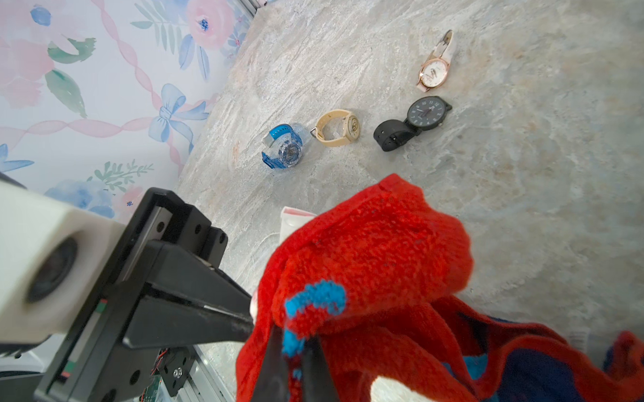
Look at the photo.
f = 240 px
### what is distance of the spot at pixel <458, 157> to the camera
Roughly 265 mm

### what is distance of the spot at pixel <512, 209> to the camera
Roughly 229 mm

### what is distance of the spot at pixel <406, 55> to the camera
Roughly 342 mm

